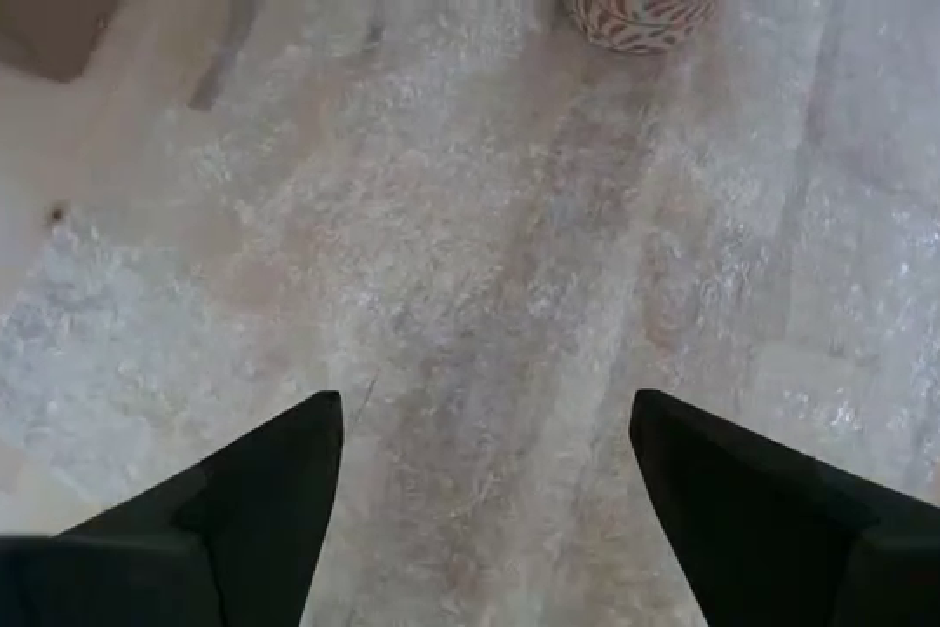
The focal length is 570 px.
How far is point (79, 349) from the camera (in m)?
0.207
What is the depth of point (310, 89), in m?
0.230
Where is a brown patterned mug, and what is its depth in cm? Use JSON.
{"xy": [639, 26], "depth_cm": 22.6}
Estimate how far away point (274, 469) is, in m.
0.073
